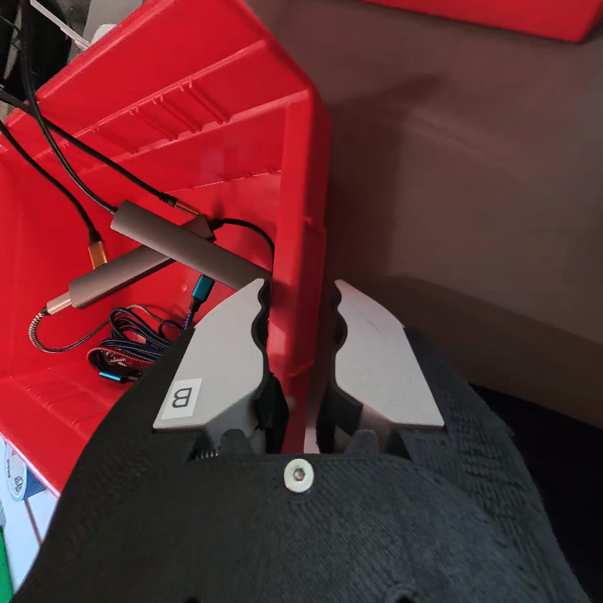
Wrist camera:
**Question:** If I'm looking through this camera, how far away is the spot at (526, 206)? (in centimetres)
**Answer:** The depth is 12.1 centimetres.

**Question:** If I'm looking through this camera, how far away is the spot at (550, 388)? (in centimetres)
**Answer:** The depth is 11.5 centimetres.

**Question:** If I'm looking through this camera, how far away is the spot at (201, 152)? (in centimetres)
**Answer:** The depth is 17.6 centimetres.

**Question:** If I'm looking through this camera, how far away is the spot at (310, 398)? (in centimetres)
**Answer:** The depth is 17.2 centimetres.

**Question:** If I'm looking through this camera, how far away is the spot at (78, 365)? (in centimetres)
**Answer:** The depth is 26.5 centimetres.

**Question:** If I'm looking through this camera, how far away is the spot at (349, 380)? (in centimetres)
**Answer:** The depth is 7.3 centimetres.

